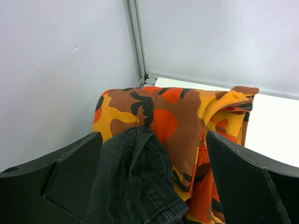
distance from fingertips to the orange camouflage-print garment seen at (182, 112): 5 in
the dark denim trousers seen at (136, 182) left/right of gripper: left
